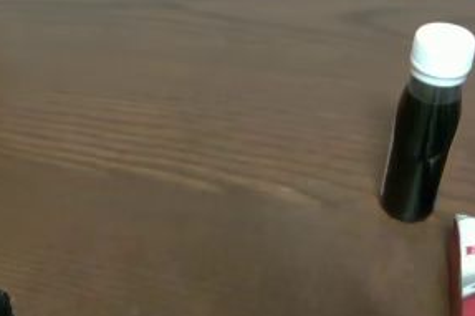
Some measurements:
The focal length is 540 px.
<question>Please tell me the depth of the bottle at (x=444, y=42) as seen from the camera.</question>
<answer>Approximately 253 mm</answer>
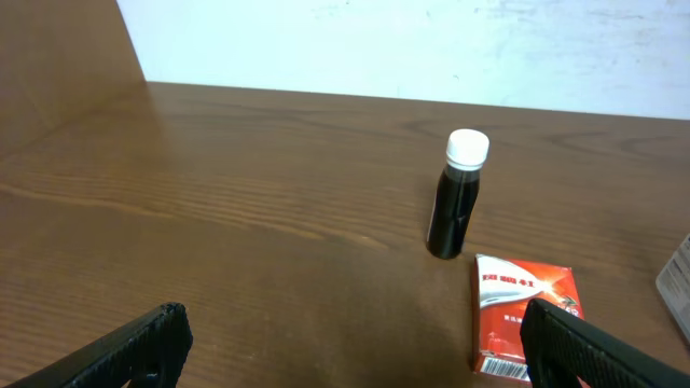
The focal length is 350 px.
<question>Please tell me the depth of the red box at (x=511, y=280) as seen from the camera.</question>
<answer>Approximately 257 mm</answer>
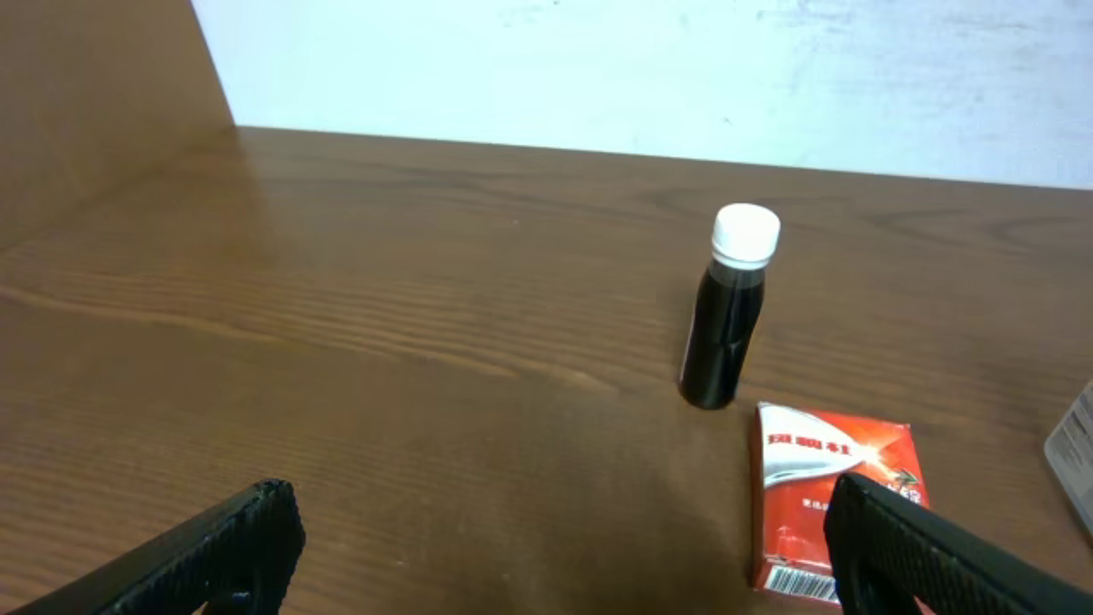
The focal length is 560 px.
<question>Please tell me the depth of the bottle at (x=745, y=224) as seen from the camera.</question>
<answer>Approximately 253 mm</answer>
